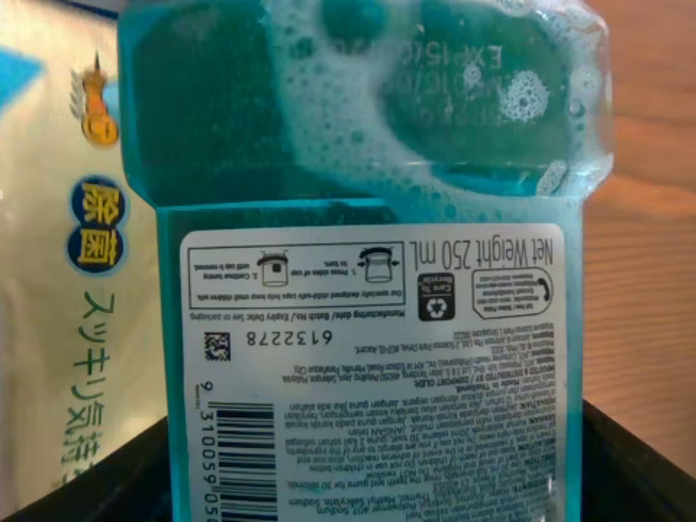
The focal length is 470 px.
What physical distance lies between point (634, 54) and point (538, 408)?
20.8cm

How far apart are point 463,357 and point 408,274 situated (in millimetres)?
15

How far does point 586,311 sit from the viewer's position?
0.194 meters

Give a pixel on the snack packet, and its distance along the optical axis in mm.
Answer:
[10, 319], 120 mm

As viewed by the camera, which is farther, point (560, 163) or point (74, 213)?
point (74, 213)

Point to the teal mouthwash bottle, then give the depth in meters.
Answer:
(374, 290), 0.067 meters

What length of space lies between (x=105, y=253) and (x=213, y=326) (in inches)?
2.96

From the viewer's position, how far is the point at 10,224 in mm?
120

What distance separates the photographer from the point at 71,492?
0.206ft

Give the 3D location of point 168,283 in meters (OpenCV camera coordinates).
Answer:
(-0.026, 0.003, 0.070)

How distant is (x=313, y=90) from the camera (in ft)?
0.216

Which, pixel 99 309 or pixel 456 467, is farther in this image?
pixel 99 309

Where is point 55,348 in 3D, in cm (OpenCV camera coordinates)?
(-7.4, 2.2, 12.4)

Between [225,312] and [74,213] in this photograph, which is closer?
[225,312]

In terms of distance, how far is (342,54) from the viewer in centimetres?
6.6

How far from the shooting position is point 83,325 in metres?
0.126

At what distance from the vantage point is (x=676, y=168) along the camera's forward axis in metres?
0.217

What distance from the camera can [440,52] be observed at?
6.7 cm
